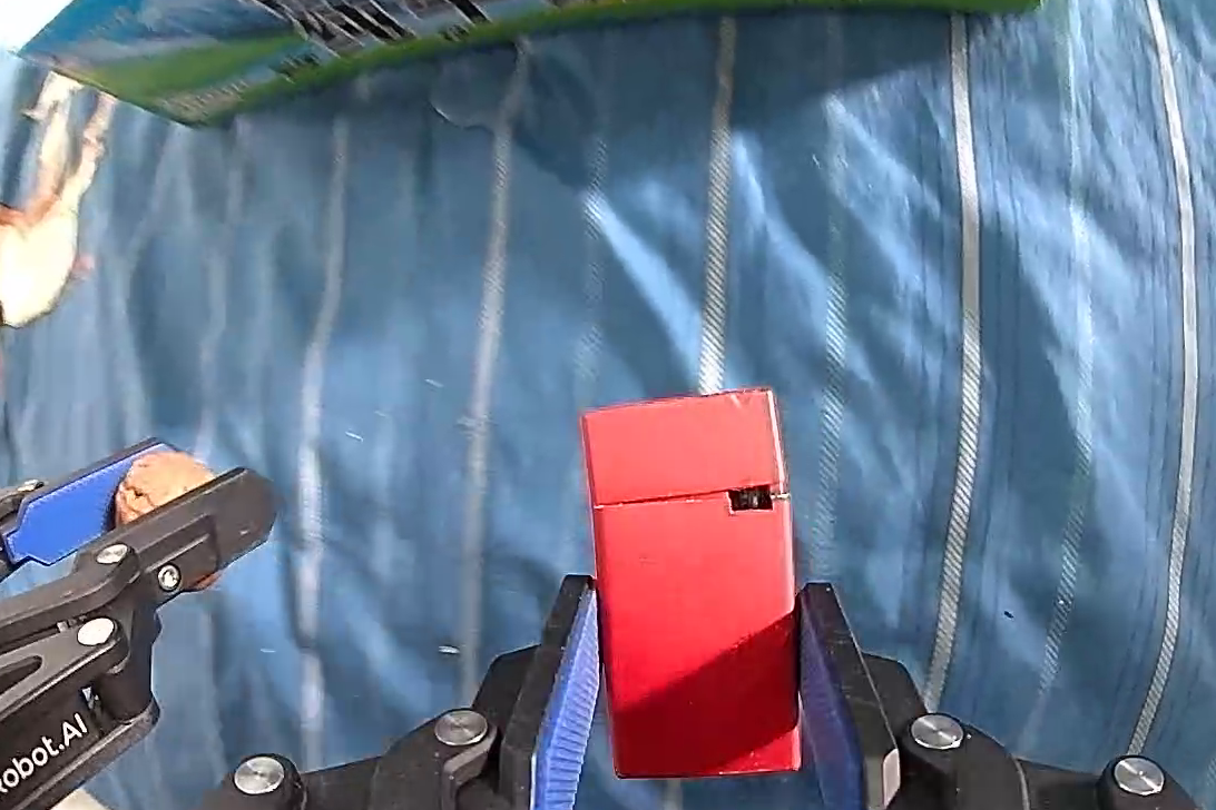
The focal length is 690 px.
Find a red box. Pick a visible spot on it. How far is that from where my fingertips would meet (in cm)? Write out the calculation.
Where the fingertips would meet: at (702, 610), depth ~ 12.9 cm
Red box: at (692, 523), depth ~ 10.0 cm
Ahead = object depth - fingertip depth = 10.0 - 12.9 = -2.9 cm
Right of the fingertips ~ -0.2 cm
Down from the fingertips ~ -2.2 cm
Distance = sqrt(ahead**2 + right**2 + down**2) = sqrt((-2.9)**2 + (-0.2)**2 + (-2.2)**2) = 3.6 cm
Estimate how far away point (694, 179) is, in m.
0.170
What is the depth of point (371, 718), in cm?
18.9
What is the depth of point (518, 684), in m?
0.078
